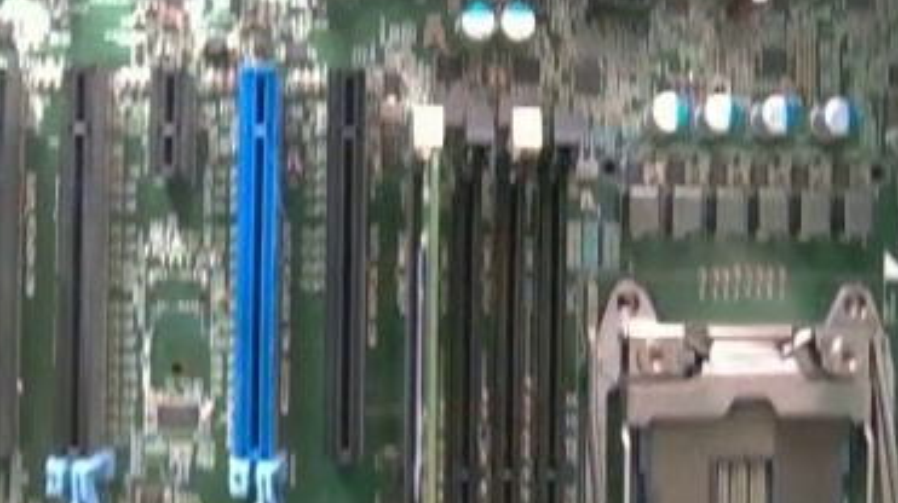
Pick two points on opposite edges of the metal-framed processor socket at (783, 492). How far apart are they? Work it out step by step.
Real size ≈ 6.1 cm
Edges: (622, 501), (878, 488)
Size in pixels = √((878 − 622)² + (501 − 488)²) = 256 px
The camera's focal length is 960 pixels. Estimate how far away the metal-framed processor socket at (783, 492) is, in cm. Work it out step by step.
Depth = focal length × real size ÷ size in pixels = 960 × 6.1 ÷ 256 = 22.9 cm
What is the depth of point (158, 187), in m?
0.227
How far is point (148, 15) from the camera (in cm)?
22.7
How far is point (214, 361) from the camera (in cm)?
22.7
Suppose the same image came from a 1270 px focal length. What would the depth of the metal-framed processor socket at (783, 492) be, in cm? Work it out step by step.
Depth = focal length × real size ÷ size in pixels = 1270 × 6.1 ÷ 256 = 30.3 cm
